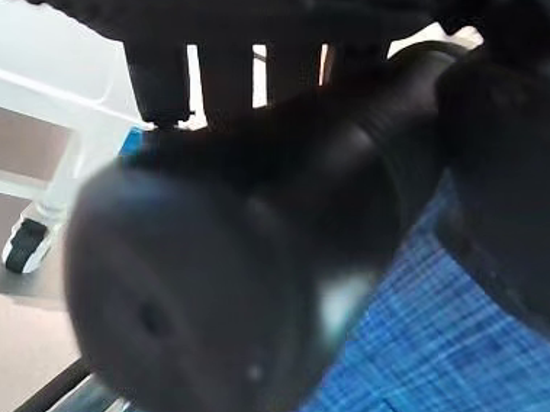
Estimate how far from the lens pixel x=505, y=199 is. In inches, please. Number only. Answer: 2.4
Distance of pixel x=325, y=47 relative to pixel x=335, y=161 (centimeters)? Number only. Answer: 5.3
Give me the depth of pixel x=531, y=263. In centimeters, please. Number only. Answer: 6.1
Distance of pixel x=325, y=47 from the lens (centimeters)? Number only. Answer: 9.6
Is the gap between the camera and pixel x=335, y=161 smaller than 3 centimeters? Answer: no
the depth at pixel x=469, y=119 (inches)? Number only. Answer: 2.4
